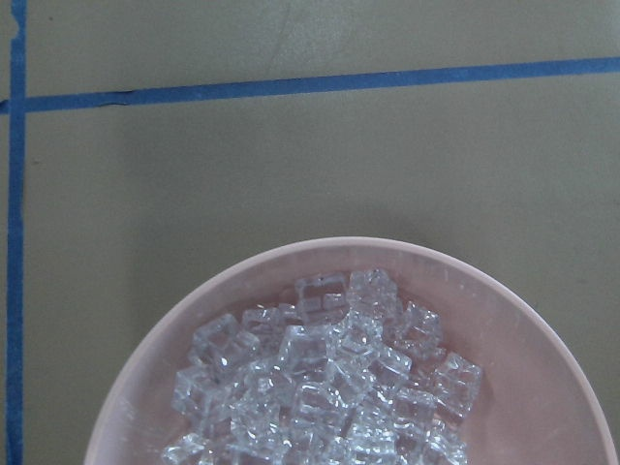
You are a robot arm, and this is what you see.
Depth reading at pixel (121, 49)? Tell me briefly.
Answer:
It's about 29 centimetres away.
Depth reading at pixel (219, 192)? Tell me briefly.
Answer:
It's about 28 centimetres away.
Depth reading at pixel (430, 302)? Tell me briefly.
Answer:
It's about 21 centimetres away.
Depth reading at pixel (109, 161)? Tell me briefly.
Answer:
It's about 28 centimetres away.
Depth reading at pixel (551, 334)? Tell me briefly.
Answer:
It's about 17 centimetres away.
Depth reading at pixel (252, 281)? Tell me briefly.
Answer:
It's about 19 centimetres away.
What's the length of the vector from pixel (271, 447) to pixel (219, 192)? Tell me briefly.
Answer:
I'd say 15 centimetres.
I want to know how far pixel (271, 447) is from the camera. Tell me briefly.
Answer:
21 centimetres, roughly.
